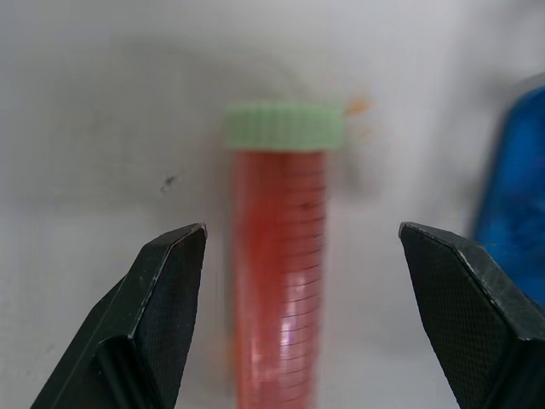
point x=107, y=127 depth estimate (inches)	4.2
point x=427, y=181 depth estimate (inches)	4.9
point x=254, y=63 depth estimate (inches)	4.2
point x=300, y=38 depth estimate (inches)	4.2
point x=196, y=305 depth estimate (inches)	3.6
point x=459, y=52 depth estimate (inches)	4.6
